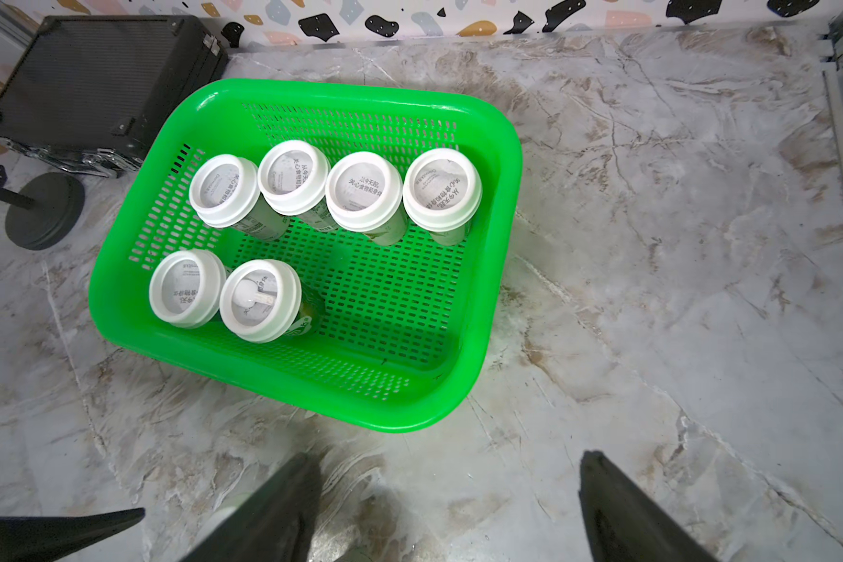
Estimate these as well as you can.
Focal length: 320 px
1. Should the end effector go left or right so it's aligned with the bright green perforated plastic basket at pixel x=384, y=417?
Left.
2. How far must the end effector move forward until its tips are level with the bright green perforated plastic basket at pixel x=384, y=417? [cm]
Roughly 10.0 cm.
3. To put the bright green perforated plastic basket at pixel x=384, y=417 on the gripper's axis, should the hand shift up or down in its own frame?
Down.
